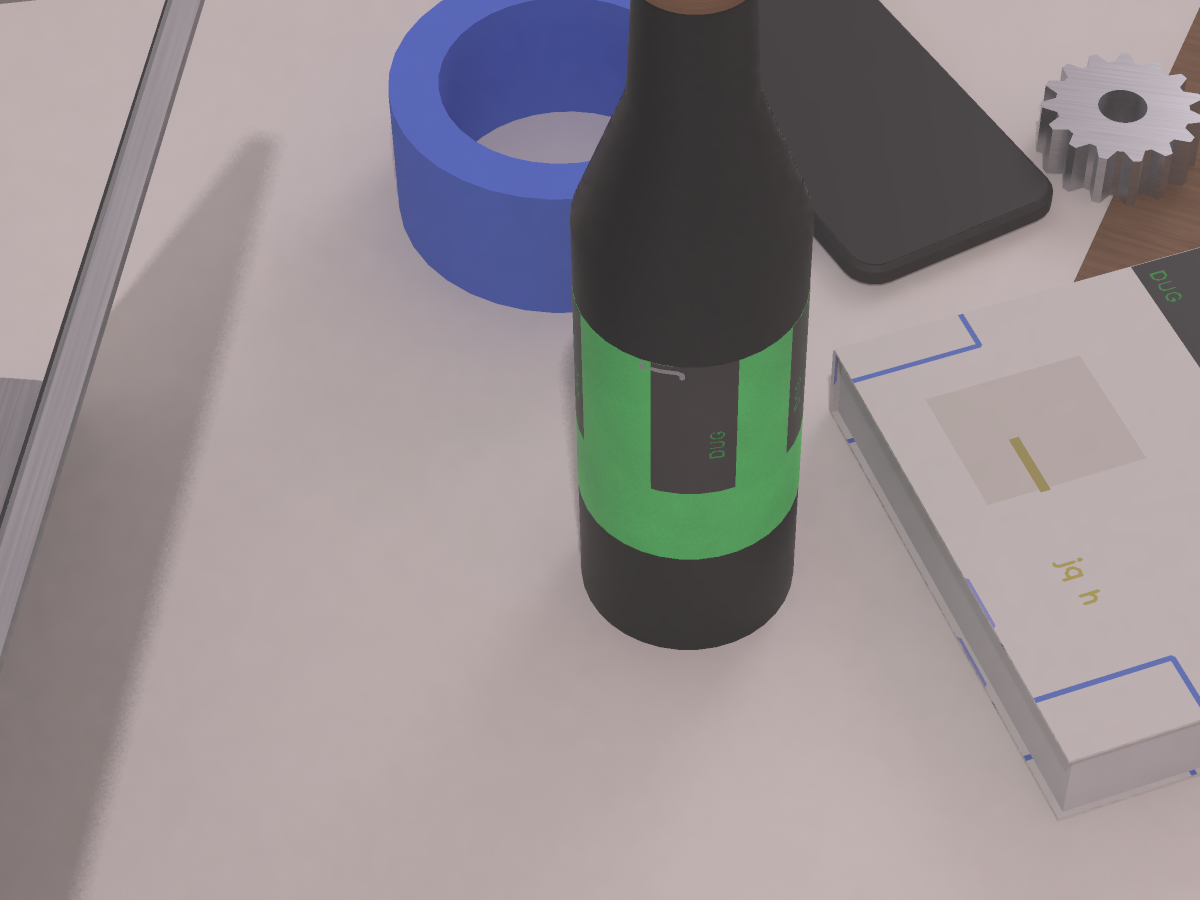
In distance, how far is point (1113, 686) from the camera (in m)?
0.731

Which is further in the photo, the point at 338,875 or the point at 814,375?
the point at 814,375

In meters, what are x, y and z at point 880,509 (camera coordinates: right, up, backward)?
(0.081, -0.017, -0.807)

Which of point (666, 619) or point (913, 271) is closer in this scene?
point (666, 619)

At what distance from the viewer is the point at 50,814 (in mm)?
743

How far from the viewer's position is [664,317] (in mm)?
677

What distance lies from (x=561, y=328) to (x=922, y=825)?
0.205 m

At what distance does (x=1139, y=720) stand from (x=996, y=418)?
108mm

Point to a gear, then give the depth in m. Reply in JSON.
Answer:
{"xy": [1119, 128], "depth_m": 0.883}

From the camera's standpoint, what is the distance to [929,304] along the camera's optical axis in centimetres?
86.1

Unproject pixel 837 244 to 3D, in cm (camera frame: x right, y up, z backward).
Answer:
(7.3, 6.3, -86.7)

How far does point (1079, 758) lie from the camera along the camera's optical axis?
0.717 m

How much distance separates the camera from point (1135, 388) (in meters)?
0.799

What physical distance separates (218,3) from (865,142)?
0.230 m

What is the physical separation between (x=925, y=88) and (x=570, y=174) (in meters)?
0.145

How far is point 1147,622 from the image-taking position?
2.443 ft

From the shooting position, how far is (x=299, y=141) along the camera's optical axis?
2.995 ft

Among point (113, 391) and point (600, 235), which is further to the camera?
point (113, 391)
